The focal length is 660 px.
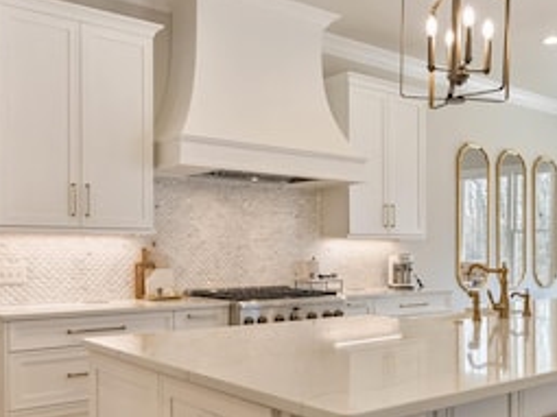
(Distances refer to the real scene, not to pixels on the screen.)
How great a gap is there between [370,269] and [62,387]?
112 inches

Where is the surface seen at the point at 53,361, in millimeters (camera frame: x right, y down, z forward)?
(-1147, 796, 3471)

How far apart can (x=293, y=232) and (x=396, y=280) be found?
1.08 meters

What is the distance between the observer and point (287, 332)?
228 cm

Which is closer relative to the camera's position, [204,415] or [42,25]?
[204,415]

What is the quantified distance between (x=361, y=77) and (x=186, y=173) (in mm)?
1657

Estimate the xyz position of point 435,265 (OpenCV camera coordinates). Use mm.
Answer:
(1469, 535, 6014)

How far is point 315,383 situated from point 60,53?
293 centimetres

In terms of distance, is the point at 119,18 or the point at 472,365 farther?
the point at 119,18

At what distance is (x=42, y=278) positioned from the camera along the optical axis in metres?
3.95

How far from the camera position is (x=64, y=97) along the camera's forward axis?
12.4 ft

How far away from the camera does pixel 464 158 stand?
6.28 metres

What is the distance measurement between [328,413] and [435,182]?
5.13 metres

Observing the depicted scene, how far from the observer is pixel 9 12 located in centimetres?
363

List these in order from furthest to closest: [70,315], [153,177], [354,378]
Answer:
[153,177] → [70,315] → [354,378]

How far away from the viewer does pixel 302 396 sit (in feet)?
4.26

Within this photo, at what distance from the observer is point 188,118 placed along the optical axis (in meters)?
3.97

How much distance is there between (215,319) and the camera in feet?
13.0

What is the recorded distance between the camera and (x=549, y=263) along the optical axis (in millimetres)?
7079

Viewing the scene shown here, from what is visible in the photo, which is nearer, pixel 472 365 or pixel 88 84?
pixel 472 365

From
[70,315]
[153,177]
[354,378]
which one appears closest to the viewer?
[354,378]

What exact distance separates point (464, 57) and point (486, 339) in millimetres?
931

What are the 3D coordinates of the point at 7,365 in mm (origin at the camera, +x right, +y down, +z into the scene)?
(-1331, 789, 3359)
